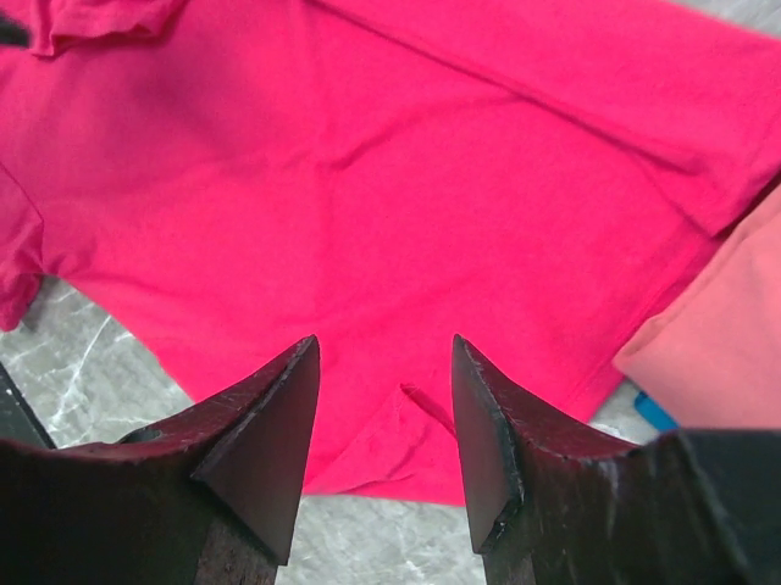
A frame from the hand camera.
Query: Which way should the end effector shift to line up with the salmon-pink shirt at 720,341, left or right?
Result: right
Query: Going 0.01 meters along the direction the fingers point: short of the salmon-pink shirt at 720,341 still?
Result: Yes.
